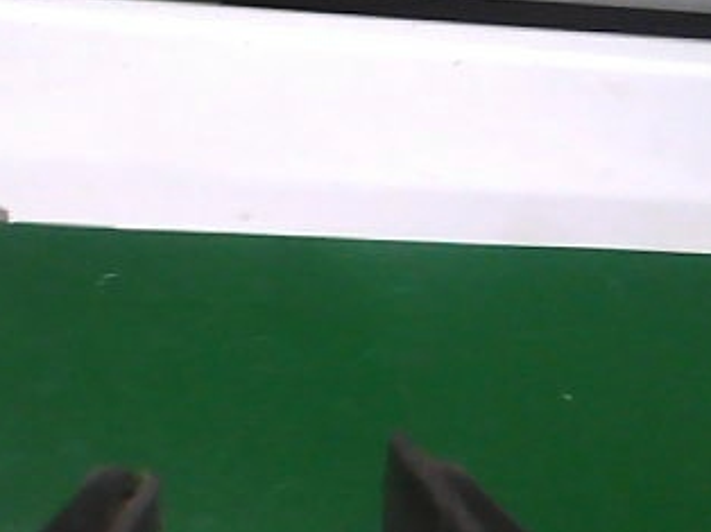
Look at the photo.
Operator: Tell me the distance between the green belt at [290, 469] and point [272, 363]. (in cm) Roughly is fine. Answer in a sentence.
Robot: Measured in 3D, the distance from the green belt at [290, 469] to point [272, 363] is 3 cm.
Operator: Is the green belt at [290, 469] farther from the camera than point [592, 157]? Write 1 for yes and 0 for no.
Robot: 0
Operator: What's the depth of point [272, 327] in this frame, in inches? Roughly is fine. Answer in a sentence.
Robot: From the lens, point [272, 327] is about 13 in away.
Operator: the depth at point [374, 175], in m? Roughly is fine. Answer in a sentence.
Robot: From where the picture was taken, point [374, 175] is about 0.46 m away.
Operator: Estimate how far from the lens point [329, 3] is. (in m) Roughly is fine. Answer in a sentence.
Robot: Point [329, 3] is at a depth of 0.51 m.
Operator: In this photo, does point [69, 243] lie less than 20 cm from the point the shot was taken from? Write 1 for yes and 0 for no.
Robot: 0
